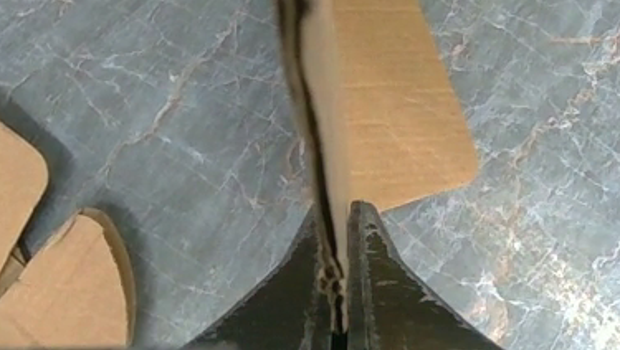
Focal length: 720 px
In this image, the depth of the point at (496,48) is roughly 29.7 cm.
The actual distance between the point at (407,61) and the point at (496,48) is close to 4.2 cm.
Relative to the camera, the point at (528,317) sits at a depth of 28.0 cm.
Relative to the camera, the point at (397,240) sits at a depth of 28.7 cm.
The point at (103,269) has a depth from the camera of 26.2 cm.
